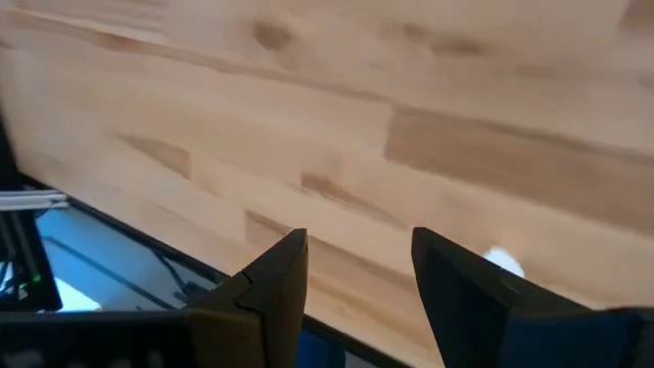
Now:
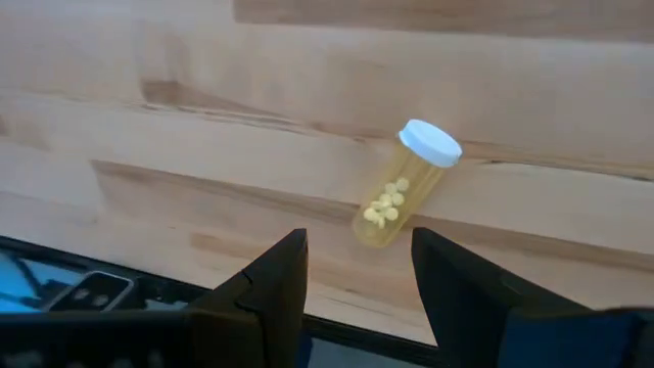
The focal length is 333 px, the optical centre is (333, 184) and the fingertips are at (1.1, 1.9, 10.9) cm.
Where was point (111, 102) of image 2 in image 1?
[275, 180]
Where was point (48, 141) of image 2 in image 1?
[218, 190]
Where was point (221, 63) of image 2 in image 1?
[364, 178]
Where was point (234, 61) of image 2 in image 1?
[373, 179]
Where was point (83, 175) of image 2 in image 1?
[235, 217]
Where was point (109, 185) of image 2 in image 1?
[253, 228]
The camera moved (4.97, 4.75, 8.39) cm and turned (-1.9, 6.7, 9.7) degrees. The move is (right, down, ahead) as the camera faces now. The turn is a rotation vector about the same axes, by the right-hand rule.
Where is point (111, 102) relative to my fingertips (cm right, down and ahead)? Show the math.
Same point in image 1: (275, 180)
Lens distortion: small
Without the rotation = (275, 180) rotated by (1.9, -6.7, -9.7) degrees = (233, 182)
Disparity in x = 233 − 111 = 122 px
Pixels from centre = 233 − 333 = -100 px
Depth = (focal length × move right − pixels from centre × move ahead) / disparity = (333 × 4.97 − (-100) × 8.39) / 122 = (1655.01 − (-839)) / 122 = 2494.01 / 122 = 20.4 cm
Right of the camera = (x − centre x) × depth / focal length = (111 − 333) × 20.4 / 333 = -13.6 cm
Down from the camera = (y − centre y) × depth / focal length = (102 − 184) × 20.4 / 333 = -5.0 cm
From the fingertips = (right, down, depth) − fingertips = (-13.6, -5.0, 20.4) − (1.1, 1.9, 10.9) = (-14.7, -6.9, 9.5) cm
Would the fingertips close on that exact spot? no
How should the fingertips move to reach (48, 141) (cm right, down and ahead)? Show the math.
Same point in image 1: (218, 190)
Lens distortion: small
Without the rotation = (218, 190) rotated by (1.9, -6.7, -9.7) degrees = (175, 203)
Disparity in x = 175 − 48 = 127 px
Pixels from centre = 175 − 333 = -158 px
Depth = (focal length × move right − pixels from centre × move ahead) / disparity = (333 × 4.97 − (-158) × 8.39) / 127 = (1655.01 − (-1325.62)) / 127 = 2980.63 / 127 = 23.5 cm
Right of the camera ≈ -20.4 cm
Down from the camera ≈ -3.1 cm
From the fingertips = (right, down, depth) − fingertips = (-20.4, -3.1, 23.5) − (1.1, 1.9, 10.9) = (-21.5, -5.0, 12.6) cm
Would the fingertips close on that exact spot? no
